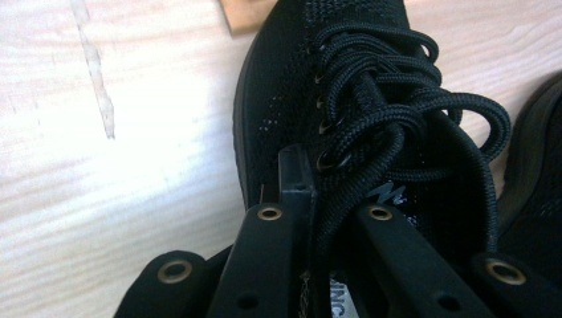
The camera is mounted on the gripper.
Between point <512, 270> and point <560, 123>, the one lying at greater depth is point <560, 123>.
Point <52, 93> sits 19.3 cm from the camera.
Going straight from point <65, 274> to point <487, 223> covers 20.4 cm.
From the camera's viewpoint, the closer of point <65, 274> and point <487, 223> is point <487, 223>.
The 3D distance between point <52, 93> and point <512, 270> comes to 25.1 cm.
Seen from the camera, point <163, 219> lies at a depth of 17.6 cm.
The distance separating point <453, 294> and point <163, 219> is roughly 16.3 cm.
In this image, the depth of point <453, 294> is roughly 4.9 cm.
